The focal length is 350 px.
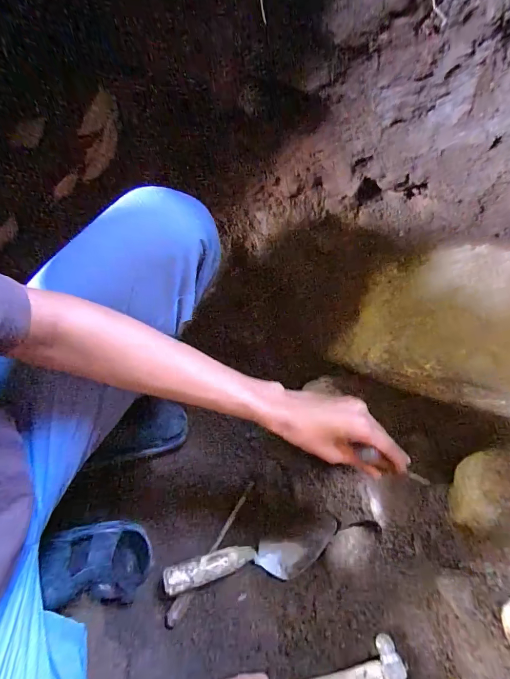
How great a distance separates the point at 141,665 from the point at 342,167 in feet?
2.595

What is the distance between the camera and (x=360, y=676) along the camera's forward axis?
438 millimetres

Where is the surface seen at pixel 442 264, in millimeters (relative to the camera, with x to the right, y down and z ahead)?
(261, -105, 482)

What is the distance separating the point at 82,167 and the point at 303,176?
0.320 metres

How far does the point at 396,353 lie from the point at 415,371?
3.4cm

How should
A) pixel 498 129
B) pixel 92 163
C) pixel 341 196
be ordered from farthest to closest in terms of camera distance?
pixel 341 196 → pixel 92 163 → pixel 498 129

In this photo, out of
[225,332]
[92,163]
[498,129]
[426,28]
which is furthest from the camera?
[225,332]

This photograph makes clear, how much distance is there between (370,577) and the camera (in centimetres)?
51.2

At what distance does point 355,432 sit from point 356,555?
286 millimetres

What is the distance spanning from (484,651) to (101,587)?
1.632 ft

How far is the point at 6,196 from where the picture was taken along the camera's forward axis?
47.0 centimetres

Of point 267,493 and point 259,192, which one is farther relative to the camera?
point 267,493

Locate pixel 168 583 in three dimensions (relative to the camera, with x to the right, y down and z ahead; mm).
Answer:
(-120, 343, 494)

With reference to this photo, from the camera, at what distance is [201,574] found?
507mm

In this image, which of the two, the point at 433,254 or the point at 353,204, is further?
the point at 353,204

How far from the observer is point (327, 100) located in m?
0.444

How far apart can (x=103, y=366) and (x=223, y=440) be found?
1.224ft

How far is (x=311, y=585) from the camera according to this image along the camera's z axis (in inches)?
20.96

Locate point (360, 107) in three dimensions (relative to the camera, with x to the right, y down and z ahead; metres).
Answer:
(0.133, -0.291, 0.433)

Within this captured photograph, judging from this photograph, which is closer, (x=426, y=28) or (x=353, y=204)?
(x=426, y=28)

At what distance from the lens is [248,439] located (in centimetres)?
65.0

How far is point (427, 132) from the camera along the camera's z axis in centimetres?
42.1

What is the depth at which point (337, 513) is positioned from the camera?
60.1 centimetres
